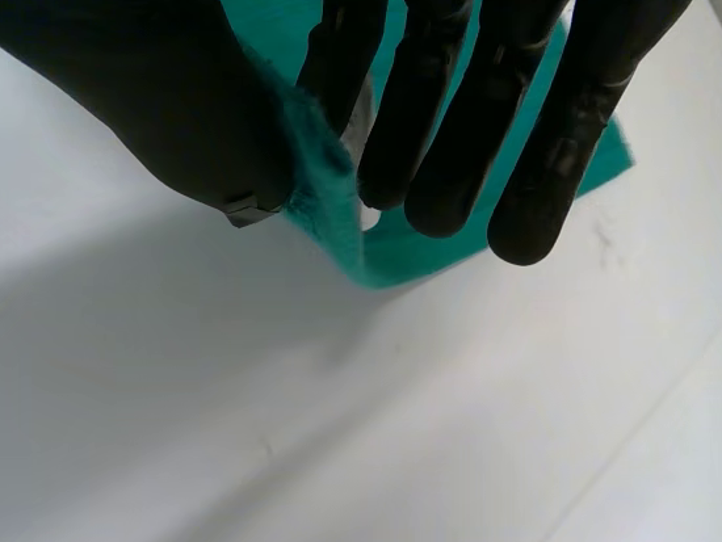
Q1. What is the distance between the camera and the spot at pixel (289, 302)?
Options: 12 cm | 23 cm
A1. 23 cm

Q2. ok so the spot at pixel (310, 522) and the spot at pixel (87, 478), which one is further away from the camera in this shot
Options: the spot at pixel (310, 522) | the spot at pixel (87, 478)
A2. the spot at pixel (310, 522)

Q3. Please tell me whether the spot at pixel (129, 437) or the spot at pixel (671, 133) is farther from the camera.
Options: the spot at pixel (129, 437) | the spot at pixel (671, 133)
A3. the spot at pixel (671, 133)

